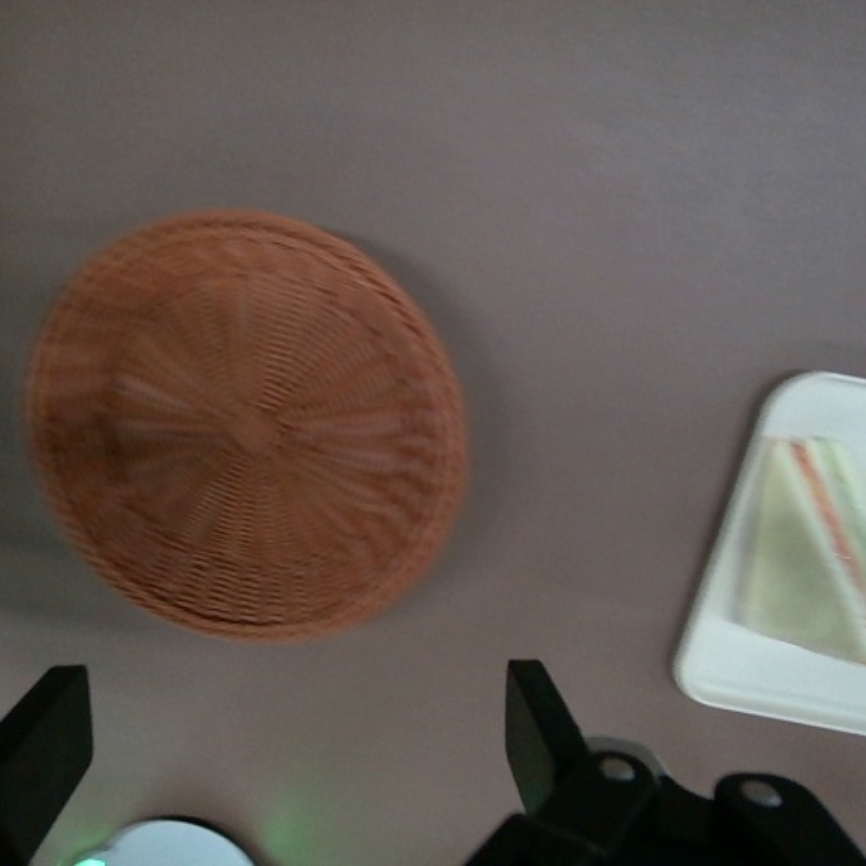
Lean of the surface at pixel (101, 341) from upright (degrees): 39
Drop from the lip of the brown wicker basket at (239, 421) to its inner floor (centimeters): 4.3
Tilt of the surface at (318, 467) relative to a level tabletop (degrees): 2
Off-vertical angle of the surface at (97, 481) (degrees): 32
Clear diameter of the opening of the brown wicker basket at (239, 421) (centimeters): 27.3
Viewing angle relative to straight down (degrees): 18
